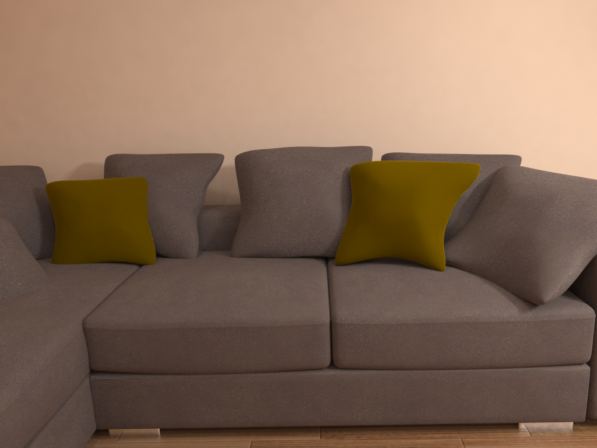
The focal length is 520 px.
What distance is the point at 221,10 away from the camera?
3.13 metres

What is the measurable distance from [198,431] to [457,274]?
133cm

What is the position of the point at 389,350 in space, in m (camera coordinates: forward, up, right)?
(2.03, -0.50, 0.36)

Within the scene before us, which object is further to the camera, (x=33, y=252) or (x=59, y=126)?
(x=59, y=126)

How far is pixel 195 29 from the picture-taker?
3160 mm

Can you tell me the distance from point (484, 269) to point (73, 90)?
8.76 feet

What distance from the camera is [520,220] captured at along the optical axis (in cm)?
219

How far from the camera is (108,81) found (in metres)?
3.25

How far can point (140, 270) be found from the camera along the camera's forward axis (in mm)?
2651

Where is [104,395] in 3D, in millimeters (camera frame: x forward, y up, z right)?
(2134, -709, -800)

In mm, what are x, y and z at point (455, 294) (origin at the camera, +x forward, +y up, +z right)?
(2125, -289, 646)

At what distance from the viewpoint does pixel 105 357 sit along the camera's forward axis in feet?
6.85

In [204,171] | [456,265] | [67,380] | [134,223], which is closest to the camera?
[67,380]

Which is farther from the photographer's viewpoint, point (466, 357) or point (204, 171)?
point (204, 171)

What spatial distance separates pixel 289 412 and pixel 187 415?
424mm

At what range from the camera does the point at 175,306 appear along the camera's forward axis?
83.7 inches

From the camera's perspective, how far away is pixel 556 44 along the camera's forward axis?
123 inches

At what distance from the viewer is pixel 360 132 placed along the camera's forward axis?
3275mm

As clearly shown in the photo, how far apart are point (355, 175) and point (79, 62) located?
1.91 meters

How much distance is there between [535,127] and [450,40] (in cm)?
76

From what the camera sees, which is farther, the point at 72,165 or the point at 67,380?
the point at 72,165

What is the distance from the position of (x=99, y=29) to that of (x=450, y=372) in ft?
9.16

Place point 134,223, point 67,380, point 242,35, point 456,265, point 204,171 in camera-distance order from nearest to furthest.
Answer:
point 67,380 < point 456,265 < point 134,223 < point 204,171 < point 242,35
